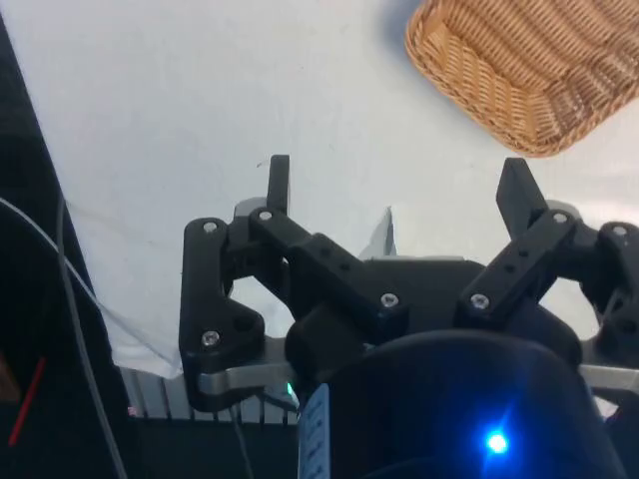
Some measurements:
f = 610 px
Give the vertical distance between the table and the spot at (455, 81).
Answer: 5.1 centimeters
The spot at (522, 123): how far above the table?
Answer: 3.9 centimeters
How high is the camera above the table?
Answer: 52.4 centimeters
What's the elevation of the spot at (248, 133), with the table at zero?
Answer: 0.0 centimeters
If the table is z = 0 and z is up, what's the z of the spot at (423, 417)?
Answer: 47.2 centimeters
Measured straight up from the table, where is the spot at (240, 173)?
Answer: 0.0 centimeters
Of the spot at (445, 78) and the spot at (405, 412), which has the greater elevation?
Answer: the spot at (405, 412)
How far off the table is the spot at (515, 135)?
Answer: 5.5 centimeters
